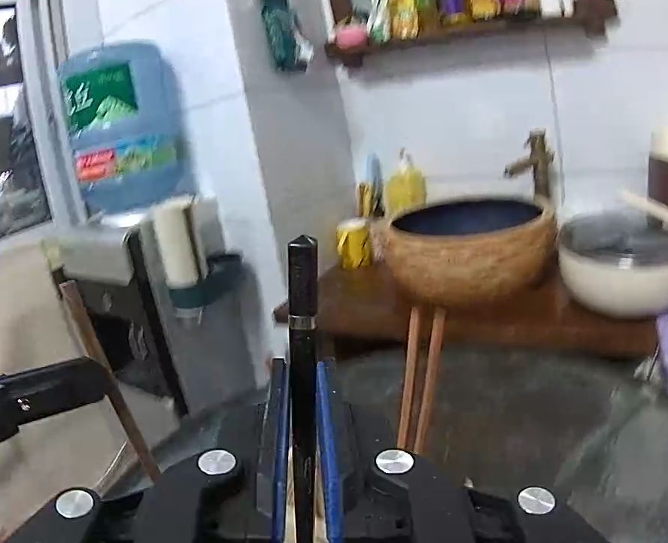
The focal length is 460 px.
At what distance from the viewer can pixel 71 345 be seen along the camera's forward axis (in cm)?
109.2

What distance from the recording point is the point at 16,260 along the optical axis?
961mm

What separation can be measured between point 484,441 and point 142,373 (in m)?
0.87

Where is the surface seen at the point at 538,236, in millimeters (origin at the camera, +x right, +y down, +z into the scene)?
(386, -62, 812)

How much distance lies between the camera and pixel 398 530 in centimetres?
6.9

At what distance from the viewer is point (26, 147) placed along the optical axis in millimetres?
1015

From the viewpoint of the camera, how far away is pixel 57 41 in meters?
0.99

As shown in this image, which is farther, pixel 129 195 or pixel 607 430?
pixel 129 195

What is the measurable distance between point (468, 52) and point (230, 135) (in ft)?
2.08

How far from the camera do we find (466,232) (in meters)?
1.08

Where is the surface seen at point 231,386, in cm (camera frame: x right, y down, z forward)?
(-26.8, 30.5, 117.9)

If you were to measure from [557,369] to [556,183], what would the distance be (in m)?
0.61

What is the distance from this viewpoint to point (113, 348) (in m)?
1.11

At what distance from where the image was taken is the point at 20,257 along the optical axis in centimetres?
97.1

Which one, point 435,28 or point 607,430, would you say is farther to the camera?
point 435,28

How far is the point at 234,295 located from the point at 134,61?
2.068 feet

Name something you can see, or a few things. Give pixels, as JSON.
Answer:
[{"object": "black chopstick", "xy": [302, 442]}, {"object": "glass table", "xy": [638, 442]}]

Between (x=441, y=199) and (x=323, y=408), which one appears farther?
(x=441, y=199)
